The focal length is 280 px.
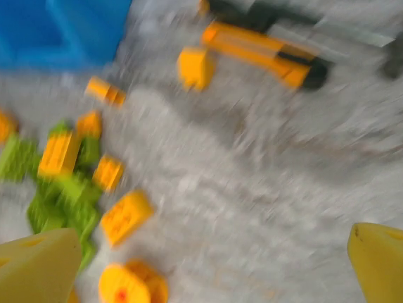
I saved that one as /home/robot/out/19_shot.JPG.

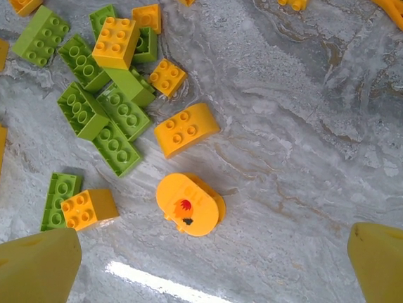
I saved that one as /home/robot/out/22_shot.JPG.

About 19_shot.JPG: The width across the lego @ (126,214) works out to 3.5 centimetres.
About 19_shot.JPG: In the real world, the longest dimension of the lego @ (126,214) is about 5.9 centimetres.
